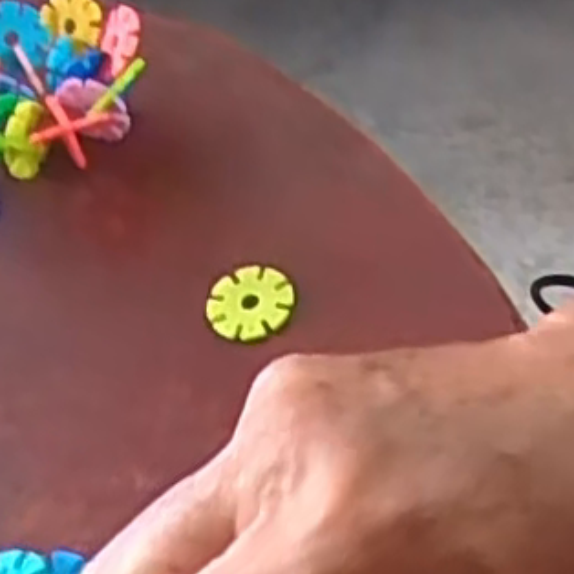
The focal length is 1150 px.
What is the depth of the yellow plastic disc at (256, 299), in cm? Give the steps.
Edges: (205, 303), (296, 302)
True span ≈ 3.4 cm
Apparent span = √((296 − 205)² + (303 − 302)²) = 91 px
Distance = focal length × true span / apparent span = 1150 × 3.4 / 91 = 43.0 cm
